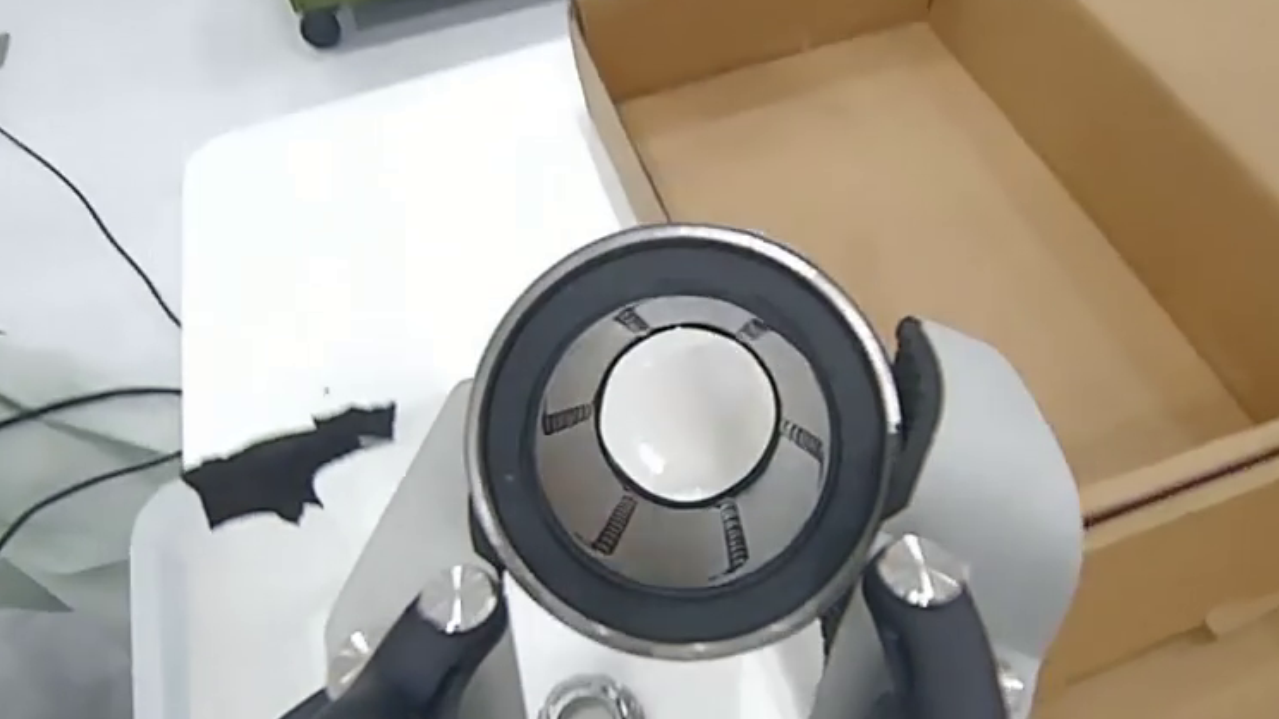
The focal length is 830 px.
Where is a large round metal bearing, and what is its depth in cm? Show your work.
Position in the image: (685, 405)
Opposite edges: (649, 654), (710, 229)
Apparent size = √((710 − 649)² + (654 − 229)²) = 429 px
Physical size ≈ 5.0 cm
Distance = focal length × physical size ÷ apparent size = 830 × 5.0 ÷ 429 = 9.7 cm
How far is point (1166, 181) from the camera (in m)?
0.335
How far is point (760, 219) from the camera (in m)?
0.394
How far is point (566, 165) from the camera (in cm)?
42.9
